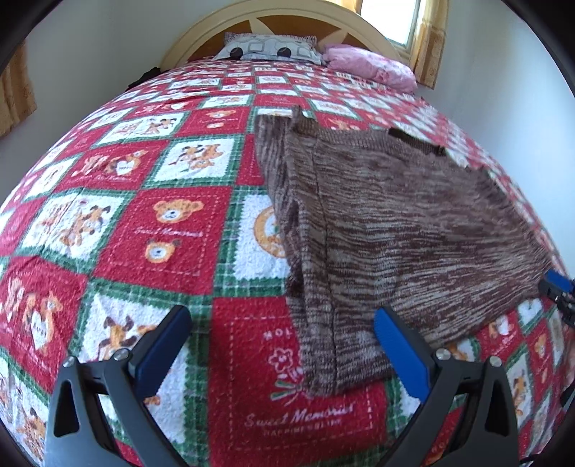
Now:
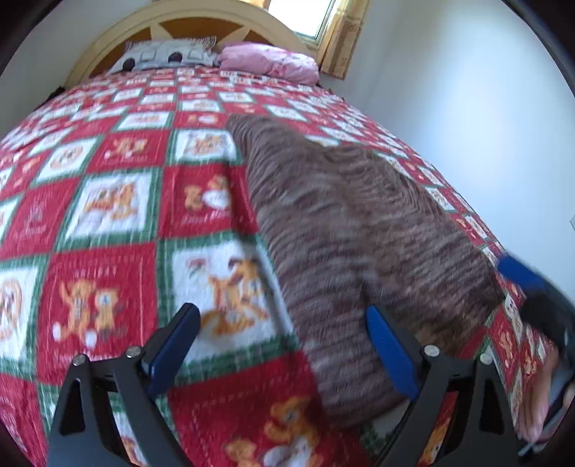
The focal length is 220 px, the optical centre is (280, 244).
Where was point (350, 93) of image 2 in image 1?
[439, 102]
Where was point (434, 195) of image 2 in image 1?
[520, 209]
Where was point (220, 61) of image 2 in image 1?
[327, 61]
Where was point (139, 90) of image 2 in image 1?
[280, 78]
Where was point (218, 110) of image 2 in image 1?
[376, 113]
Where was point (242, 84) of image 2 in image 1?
[365, 88]
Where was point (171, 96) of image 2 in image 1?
[322, 90]
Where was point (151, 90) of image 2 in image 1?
[294, 81]
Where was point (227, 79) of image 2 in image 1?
[349, 81]
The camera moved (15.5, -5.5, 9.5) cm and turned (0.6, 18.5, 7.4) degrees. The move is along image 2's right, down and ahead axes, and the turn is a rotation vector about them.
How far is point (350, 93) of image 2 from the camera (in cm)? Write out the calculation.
Match in image 1: (439, 102)
Lens distortion: too large to triangulate
Estimated depth ≈ 155.4 cm
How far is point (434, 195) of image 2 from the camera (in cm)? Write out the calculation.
Match in image 1: (520, 209)
Lens distortion: too large to triangulate
Estimated depth ≈ 39.1 cm
